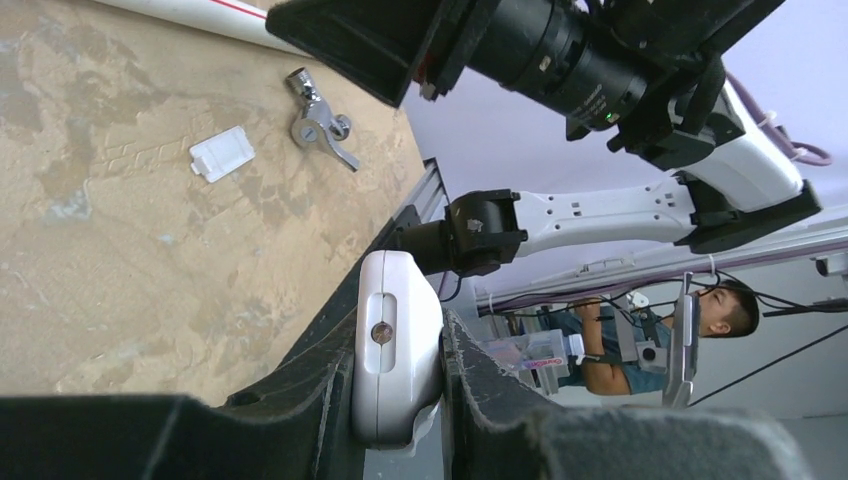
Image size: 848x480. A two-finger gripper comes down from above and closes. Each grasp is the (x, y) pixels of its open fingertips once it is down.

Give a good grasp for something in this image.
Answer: [[292, 100], [337, 184]]

